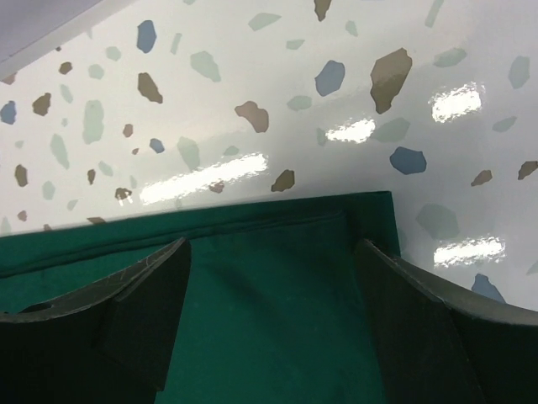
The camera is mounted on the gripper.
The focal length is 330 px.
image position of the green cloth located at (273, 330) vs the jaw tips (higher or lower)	lower
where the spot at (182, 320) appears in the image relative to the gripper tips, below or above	below
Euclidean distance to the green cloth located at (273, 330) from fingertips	6.7 cm
